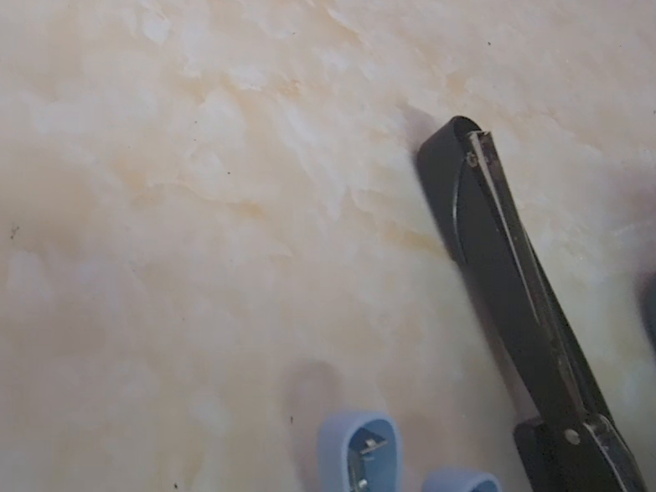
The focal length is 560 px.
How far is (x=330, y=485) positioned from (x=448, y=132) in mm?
178

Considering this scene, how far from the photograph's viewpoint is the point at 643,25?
0.554 metres

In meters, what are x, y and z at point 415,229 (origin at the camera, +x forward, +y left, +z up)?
(0.312, -0.039, 0.008)

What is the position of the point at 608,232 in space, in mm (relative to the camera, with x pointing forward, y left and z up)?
(410, -156, 8)

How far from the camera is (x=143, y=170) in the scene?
8.79 inches

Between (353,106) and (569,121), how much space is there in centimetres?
18.0

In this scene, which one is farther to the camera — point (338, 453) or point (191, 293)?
point (191, 293)

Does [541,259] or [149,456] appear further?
[541,259]

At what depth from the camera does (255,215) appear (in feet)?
0.826

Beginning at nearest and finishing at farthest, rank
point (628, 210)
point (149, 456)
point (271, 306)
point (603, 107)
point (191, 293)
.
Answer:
point (149, 456), point (191, 293), point (271, 306), point (628, 210), point (603, 107)

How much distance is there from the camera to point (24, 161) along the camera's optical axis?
0.628 feet

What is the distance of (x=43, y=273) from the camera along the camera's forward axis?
18.3cm

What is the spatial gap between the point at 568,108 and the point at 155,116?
0.992 ft

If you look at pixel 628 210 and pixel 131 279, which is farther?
pixel 628 210

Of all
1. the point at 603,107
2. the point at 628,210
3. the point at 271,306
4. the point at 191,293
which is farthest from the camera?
the point at 603,107

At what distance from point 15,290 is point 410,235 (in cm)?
19.6

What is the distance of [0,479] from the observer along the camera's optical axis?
156 mm

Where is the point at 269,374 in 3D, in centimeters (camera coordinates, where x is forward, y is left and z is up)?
(23.0, 2.5, -4.8)

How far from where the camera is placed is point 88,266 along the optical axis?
19.5 cm

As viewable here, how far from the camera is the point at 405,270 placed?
0.973ft

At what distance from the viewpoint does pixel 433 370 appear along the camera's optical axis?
28.6cm

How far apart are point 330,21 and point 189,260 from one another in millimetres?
171

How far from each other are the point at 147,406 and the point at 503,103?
29.5 centimetres
